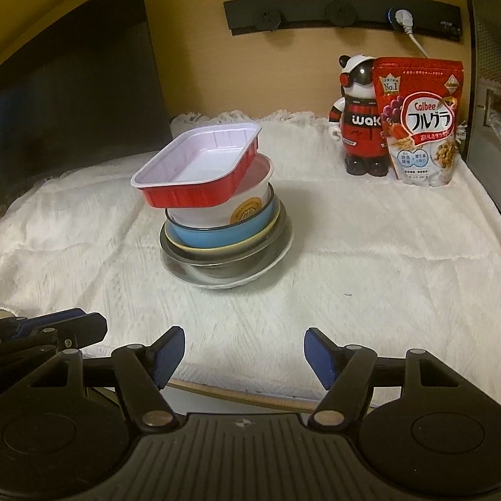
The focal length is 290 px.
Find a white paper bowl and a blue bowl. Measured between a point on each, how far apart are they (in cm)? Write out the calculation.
White paper bowl: pixel (251, 196), depth ~ 31.3 cm
Blue bowl: pixel (225, 235), depth ~ 32.7 cm
Gap in the image plane ~ 5.0 cm
Depth gap = 32.7 - 31.3 = 1.4 cm
Total distance = sqrt(gap in the image plane**2 + depth gap**2) = sqrt(5.0**2 + 1.4**2) = 5.2 cm
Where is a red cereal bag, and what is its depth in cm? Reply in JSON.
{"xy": [418, 92], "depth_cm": 39.0}
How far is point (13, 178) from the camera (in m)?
0.73
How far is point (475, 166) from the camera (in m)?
0.42
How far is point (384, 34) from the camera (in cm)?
40.3
